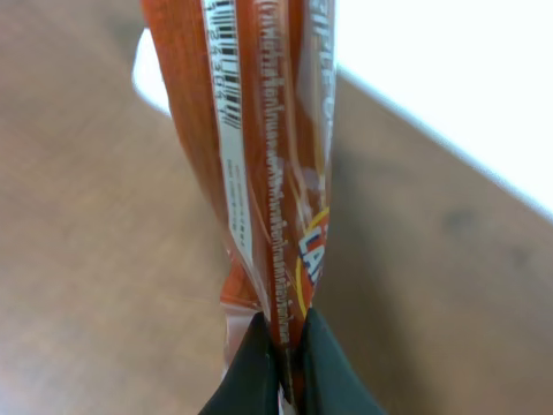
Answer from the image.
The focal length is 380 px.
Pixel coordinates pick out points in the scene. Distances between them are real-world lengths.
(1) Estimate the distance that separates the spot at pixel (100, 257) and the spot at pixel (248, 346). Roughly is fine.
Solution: 19cm
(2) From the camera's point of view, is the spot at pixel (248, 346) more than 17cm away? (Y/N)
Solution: N
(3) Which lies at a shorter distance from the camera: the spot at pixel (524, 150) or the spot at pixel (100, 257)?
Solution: the spot at pixel (100, 257)
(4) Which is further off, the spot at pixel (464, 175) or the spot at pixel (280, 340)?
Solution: the spot at pixel (464, 175)
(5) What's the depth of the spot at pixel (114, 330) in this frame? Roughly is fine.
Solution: 23cm
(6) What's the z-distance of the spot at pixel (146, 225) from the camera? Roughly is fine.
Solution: 25cm
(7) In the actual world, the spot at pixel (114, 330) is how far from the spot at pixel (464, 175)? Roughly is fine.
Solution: 35cm
